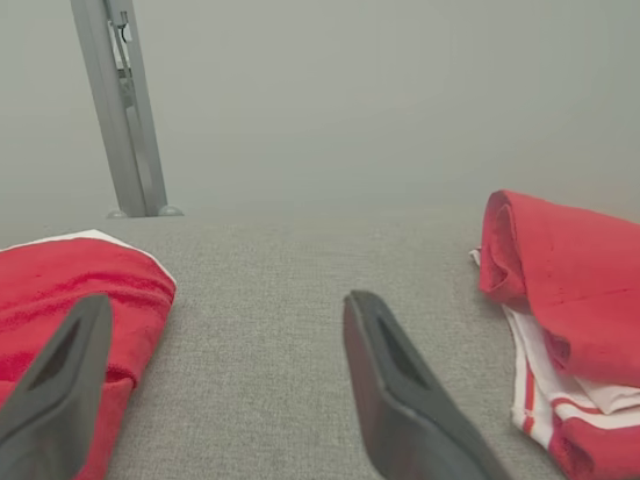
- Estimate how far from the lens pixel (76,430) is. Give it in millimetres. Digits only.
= 84
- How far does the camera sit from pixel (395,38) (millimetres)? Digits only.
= 685
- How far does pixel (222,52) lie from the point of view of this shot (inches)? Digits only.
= 27.5
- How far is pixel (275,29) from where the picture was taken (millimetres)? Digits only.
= 685
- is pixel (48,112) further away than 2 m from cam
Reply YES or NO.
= NO
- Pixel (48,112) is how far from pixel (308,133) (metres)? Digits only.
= 0.350
